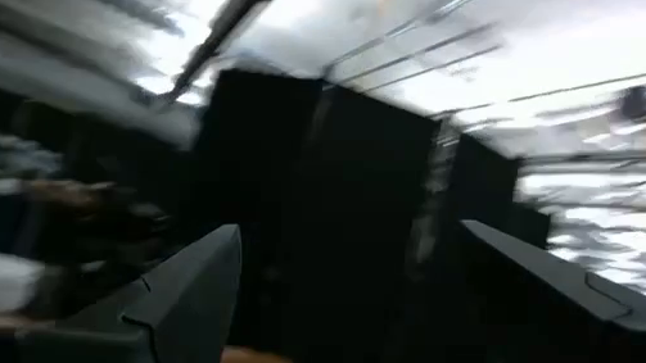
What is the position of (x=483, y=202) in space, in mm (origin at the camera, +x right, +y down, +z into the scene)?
(734, 93, 1945)

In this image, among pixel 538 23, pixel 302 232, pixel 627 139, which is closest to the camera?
pixel 302 232

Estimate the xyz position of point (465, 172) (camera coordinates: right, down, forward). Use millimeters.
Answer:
(646, -42, 1922)

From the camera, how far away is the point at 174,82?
4.409 metres

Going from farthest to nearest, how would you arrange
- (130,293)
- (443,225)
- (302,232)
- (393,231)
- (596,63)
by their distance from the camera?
(596,63) > (443,225) > (393,231) > (302,232) > (130,293)

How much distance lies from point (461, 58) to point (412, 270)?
6.901 ft

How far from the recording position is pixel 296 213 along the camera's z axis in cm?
152.9

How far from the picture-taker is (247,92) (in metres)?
1.759

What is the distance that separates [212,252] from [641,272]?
4477mm

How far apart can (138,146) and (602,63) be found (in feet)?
13.089

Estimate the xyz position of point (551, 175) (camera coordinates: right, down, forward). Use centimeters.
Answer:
(230.8, -6.8, 429.5)

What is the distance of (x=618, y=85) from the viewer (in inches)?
115.61

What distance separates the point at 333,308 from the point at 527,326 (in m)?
1.542

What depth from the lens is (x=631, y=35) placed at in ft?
8.215

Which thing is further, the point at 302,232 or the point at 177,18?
the point at 177,18

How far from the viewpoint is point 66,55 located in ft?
13.129

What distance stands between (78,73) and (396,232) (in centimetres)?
384.7

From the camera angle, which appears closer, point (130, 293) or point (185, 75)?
point (130, 293)

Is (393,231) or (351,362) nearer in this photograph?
(351,362)

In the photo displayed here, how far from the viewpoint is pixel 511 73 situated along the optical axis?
3.198 metres

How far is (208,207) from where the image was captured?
160.6 centimetres

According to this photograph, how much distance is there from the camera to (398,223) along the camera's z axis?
1.702 m

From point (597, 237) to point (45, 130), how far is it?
17.213 ft
